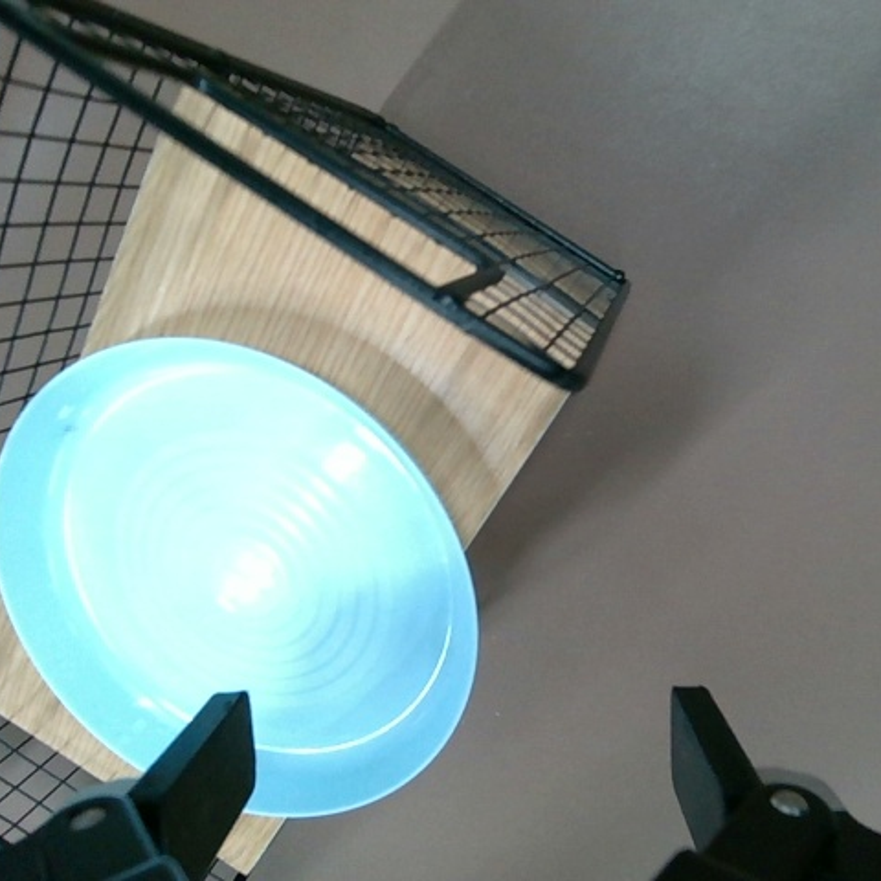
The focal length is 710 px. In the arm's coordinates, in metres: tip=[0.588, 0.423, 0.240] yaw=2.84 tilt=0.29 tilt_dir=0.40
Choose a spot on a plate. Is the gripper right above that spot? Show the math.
Plate: pixel (213, 527)
Going straight down, the gripper lands at: (583, 424)
Gap right in the picture ≈ -0.114 m
Gap up in the picture ≈ 0.002 m
Picture right, in the arm's axes = (cos(yaw), sin(yaw)) = (cos(2.84), sin(2.84)) = (-0.955, 0.297)
Picture up, in the arm's axes = (-sin(yaw), cos(yaw)) = (-0.297, -0.955)
Move = gap right * picture right + gap up * picture up = -0.114 * (-0.955, 0.297) + 0.002 * (-0.297, -0.955) = (0.108, -0.036) m
Target = tip + move = (0.588, 0.423) + (0.108, -0.036) = (0.696, 0.387) m
Distance to move = sqrt(0.108^2 + (-0.036)^2) = 0.114 m
Lined up (within 0.02 m)? 0.114 >= 0.02, so no
